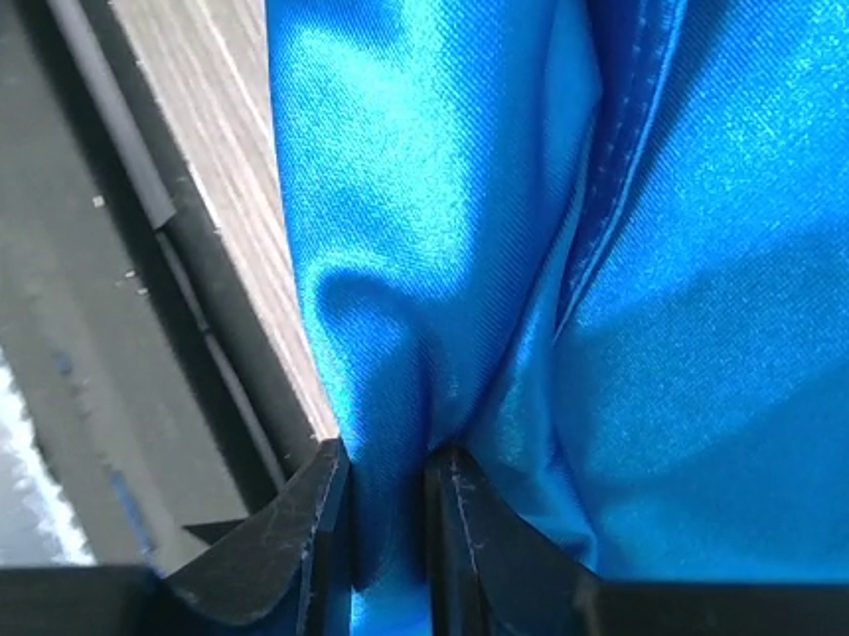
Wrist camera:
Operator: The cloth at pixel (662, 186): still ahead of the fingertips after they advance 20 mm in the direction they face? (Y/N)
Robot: N
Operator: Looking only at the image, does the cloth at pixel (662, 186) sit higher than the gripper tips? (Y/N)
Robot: Y.
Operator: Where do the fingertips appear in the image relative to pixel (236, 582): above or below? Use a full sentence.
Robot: The fingertips appear above pixel (236, 582) in the image.
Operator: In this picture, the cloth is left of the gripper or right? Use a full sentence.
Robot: Relative to my fingers, the cloth is on my right.
